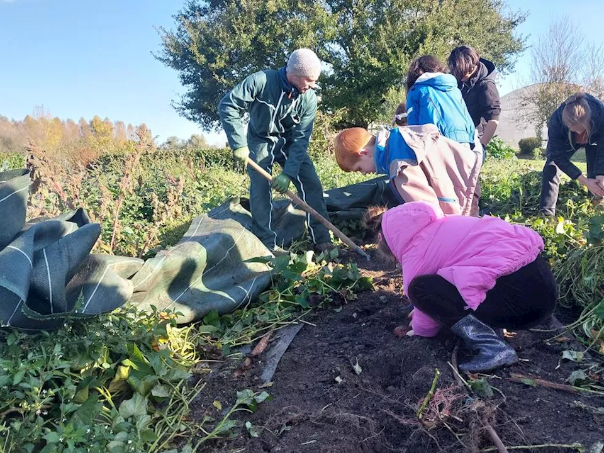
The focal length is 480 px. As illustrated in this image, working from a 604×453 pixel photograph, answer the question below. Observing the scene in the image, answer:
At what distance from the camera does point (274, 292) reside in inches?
118

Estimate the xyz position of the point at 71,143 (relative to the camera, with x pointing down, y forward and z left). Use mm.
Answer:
(-1838, 11142, 5097)

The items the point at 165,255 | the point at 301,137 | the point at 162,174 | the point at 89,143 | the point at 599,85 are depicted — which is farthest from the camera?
the point at 599,85

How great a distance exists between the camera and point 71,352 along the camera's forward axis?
1.88 metres

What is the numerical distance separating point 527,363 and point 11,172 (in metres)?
2.45

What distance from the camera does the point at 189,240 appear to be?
302cm

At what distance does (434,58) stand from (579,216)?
5.35 ft

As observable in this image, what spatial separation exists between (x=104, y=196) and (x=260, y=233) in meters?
1.24

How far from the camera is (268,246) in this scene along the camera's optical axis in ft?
12.9

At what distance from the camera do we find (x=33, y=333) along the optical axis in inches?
73.1

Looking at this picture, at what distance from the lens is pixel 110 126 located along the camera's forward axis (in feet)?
100

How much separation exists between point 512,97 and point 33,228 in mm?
32754

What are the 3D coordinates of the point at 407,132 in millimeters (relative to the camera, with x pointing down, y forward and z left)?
(-535, 2701, -601)

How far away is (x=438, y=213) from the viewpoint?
211 centimetres

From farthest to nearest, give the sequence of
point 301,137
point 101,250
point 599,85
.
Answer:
1. point 599,85
2. point 301,137
3. point 101,250

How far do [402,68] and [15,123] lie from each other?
33.5 metres

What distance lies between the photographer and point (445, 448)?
1540 mm

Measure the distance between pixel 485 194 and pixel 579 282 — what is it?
2429mm

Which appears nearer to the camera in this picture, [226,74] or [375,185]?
[375,185]

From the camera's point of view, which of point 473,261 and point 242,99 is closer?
point 473,261

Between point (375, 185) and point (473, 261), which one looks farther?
point (375, 185)

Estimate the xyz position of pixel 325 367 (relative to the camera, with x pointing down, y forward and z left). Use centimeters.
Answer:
(63, 215, -11)

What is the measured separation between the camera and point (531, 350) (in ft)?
6.90
